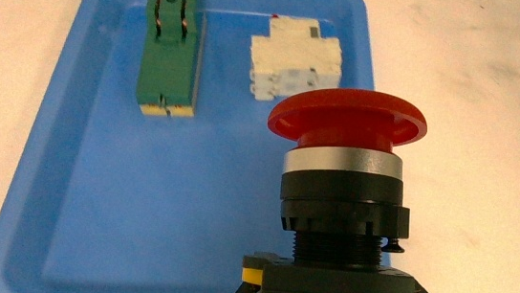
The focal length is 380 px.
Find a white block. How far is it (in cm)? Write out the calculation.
Pixel: (296, 59)
Edge pixels: (250, 58), (341, 58)
Size in the image = 341 - 250 = 91 px
Real size: about 7.6 cm
Distance = focal length * real size / size in the image = 380 * 7.6 / 91 = 31.7 cm
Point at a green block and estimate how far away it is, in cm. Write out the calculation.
Pixel: (170, 53)
Edge pixels: (146, 37), (199, 44)
Size in the image = sqrt((199 - 146)^2 + (44 - 37)^2) = 53 px
Real size: about 4.5 cm
Distance = focal length * real size / size in the image = 380 * 4.5 / 53 = 32.3 cm
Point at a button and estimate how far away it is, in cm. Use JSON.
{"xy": [345, 123], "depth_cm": 8.3}
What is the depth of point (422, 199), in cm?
31.5
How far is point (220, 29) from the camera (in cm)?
37.4
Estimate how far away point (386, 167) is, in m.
0.08
